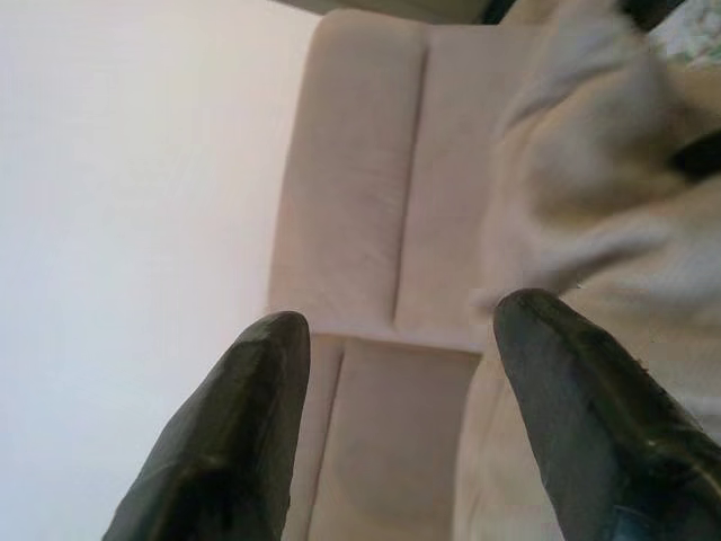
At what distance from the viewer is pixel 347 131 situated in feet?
2.692

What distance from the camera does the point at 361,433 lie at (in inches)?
34.99

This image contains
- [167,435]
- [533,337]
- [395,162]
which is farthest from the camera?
[395,162]

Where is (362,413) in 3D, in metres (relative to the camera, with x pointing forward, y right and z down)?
(0.897, 0.005, 0.279)

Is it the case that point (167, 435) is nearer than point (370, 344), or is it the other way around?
point (167, 435)

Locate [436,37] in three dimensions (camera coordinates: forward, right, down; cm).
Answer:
(83.7, 14.4, -44.3)

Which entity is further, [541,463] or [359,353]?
[359,353]

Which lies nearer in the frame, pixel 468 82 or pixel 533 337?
pixel 533 337

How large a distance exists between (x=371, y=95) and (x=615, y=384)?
0.836 metres

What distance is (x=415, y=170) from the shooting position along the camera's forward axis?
0.812m

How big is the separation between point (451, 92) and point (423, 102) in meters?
0.053

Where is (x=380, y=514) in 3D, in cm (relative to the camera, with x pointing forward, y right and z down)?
(85.7, 3.9, 46.2)

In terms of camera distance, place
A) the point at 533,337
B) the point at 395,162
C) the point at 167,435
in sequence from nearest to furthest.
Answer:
the point at 167,435 < the point at 533,337 < the point at 395,162

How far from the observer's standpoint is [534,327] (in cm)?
8.7

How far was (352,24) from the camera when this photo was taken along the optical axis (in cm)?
83.9

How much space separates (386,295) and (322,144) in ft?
0.983

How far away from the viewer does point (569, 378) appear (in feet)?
0.235

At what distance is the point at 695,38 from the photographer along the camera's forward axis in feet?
2.054

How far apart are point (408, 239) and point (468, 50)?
374 millimetres

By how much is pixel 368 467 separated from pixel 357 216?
0.484m

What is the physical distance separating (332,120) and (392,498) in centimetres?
72.5

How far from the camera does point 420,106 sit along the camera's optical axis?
2.709 ft

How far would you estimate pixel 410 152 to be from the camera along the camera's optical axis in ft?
2.680
